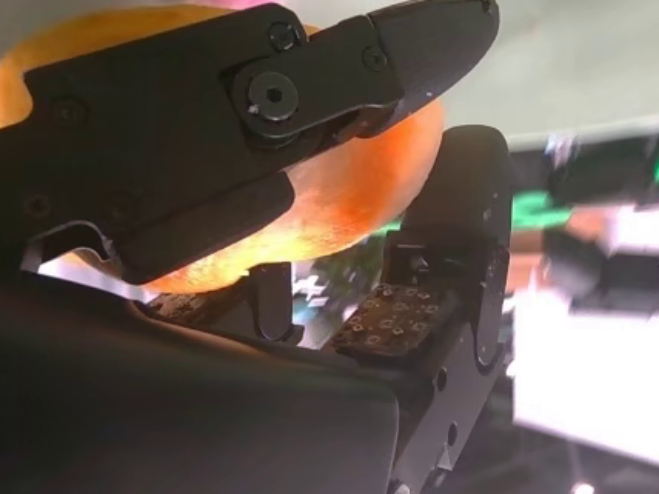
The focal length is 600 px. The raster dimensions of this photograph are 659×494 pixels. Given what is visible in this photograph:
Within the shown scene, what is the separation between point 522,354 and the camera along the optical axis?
2585mm

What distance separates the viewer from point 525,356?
2576 mm

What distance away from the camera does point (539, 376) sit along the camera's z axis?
8.260 ft

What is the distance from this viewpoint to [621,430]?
2.184 metres

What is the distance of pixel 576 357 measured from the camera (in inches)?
91.81

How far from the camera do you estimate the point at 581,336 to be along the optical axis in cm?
230.5

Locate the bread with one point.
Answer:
(347, 193)

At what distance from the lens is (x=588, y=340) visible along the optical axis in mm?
2277

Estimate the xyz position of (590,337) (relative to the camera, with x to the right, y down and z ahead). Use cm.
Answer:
(102.8, 36.0, 226.9)

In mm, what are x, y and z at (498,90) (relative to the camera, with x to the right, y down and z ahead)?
(69, -65, 238)

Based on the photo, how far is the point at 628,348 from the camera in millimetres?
2124
